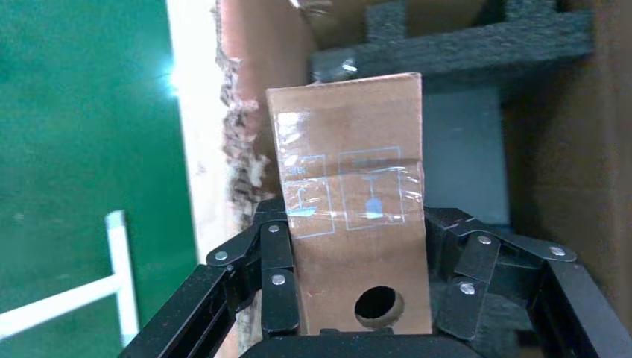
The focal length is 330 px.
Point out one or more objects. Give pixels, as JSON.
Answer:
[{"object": "box", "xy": [350, 195]}]

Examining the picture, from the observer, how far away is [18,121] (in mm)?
502

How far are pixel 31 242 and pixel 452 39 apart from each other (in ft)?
2.203

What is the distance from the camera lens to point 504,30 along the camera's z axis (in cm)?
34.1

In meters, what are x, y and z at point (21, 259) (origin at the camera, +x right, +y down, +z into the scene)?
(-0.469, 0.122, 0.511)

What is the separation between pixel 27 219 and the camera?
509 millimetres

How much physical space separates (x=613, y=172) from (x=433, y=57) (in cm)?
22.7

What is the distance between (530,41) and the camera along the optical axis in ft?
1.112

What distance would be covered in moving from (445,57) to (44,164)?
60.1 cm

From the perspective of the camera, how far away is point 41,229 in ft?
1.671

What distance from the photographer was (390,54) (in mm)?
370

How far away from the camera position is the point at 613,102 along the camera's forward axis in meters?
0.333

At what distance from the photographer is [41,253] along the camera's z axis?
513mm

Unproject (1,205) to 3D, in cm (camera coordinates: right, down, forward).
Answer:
(-49.1, 3.5, 50.1)
